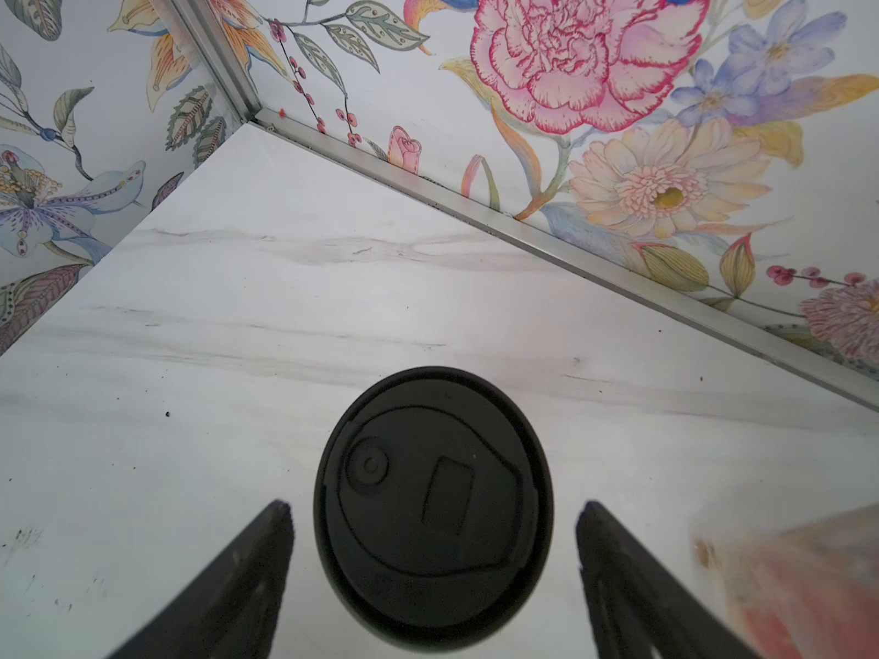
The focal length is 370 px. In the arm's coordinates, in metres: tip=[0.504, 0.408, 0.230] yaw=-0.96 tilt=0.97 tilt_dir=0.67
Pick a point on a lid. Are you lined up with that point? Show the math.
Lid: pixel (432, 508)
Where the gripper would land, going straight down: (441, 528)
Error right in the picture ~ -0.003 m
Error up in the picture ~ 0.006 m
Picture right, in the arm's axes = (cos(yaw), sin(yaw)) = (cos(-0.96), sin(-0.96)) = (0.574, -0.819)
Picture up, in the arm's axes = (-sin(yaw), cos(yaw)) = (0.819, 0.574)
Move = error right * picture right + error up * picture up = -0.003 * (0.574, -0.819) + 0.006 * (0.819, 0.574) = (0.003, 0.006) m
Goal = tip + move = (0.504, 0.408) + (0.003, 0.006) = (0.507, 0.414) m
Distance to move = sqrt(0.003**2 + 0.006**2) = 0.007 m
Lined up (within 0.02 m)? 0.007 < 0.02, so yes
